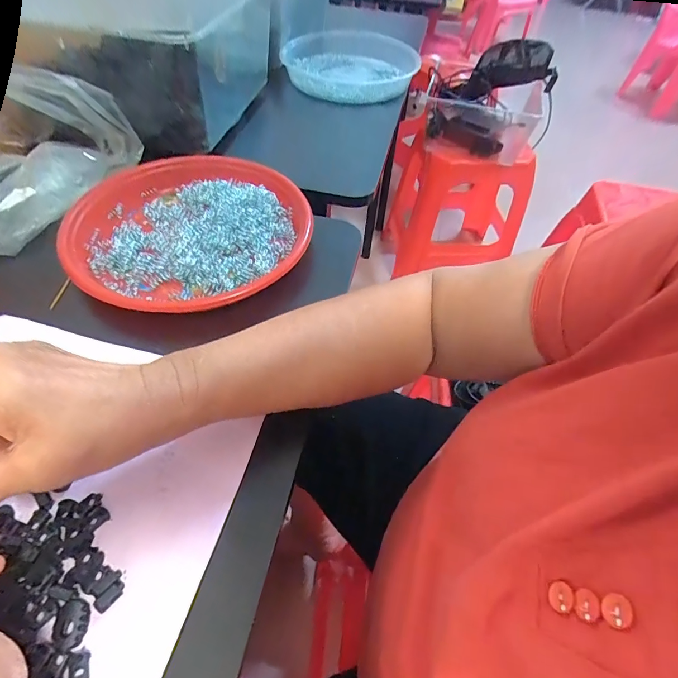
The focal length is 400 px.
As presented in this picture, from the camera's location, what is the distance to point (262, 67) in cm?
62.3

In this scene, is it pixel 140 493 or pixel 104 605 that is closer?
pixel 104 605

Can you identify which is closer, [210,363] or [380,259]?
[210,363]

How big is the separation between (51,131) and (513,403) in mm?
600

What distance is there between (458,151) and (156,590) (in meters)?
1.273

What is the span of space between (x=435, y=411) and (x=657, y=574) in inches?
13.24

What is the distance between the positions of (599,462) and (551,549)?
0.151 feet

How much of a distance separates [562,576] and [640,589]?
0.034 m

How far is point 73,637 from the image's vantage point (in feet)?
0.705

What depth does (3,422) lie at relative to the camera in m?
0.175

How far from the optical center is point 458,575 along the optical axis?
22.1 cm

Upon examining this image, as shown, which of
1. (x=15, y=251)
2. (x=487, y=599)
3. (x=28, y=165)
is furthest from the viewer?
(x=28, y=165)

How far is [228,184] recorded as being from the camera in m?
0.445

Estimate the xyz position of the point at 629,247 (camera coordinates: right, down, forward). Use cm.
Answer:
(15.4, -4.9, 21.3)

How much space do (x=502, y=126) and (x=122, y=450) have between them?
126.5cm

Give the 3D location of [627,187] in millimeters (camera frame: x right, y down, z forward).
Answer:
(756, -396, 1053)

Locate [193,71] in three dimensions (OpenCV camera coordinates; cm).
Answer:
(-15.8, -29.1, 43.7)

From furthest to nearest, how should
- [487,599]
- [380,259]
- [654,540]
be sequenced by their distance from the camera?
[380,259], [487,599], [654,540]

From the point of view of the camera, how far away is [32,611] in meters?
0.223

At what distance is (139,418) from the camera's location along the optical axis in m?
0.212

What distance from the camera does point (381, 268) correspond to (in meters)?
1.607

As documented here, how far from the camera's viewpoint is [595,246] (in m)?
0.231

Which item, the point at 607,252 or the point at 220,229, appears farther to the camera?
the point at 220,229
